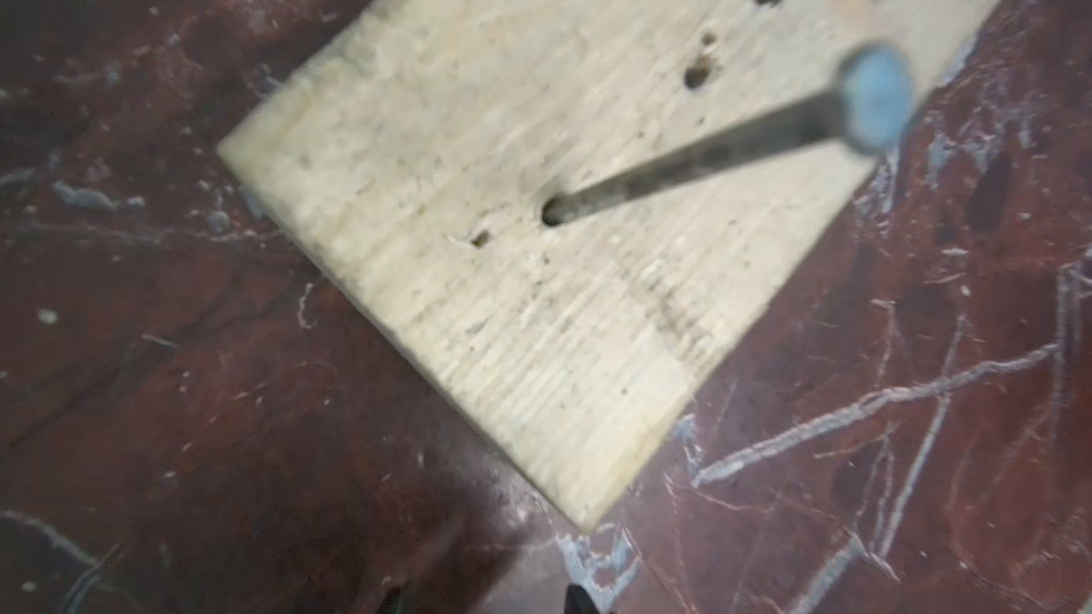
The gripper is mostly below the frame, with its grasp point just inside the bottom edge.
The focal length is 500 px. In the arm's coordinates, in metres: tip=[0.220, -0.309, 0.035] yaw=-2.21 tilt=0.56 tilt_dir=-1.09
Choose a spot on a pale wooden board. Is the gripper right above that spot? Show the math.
Pale wooden board: pixel (498, 86)
Going straight down, the gripper lands at: (461, 558)
Gap right in the image ≈ -0.002 m
Gap up in the image ≈ 0.085 m
Image right, in the arm's axes = (cos(yaw), sin(yaw)) = (cos(-2.21), sin(-2.21)) = (-0.597, -0.803)
Image up, in the arm's axes = (-sin(yaw), cos(yaw)) = (0.803, -0.597)
Move = gap right × image right + gap up × image up = -0.002 × (-0.597, -0.803) + 0.085 × (0.803, -0.597) = (0.069, -0.049) m
Goal = tip + move = (0.220, -0.309) + (0.069, -0.049) = (0.289, -0.358) m
Distance to move = √(0.069² + (-0.049)²) = 0.085 m
Lined up (within 0.02 m)? 0.085 ≥ 0.02, so no
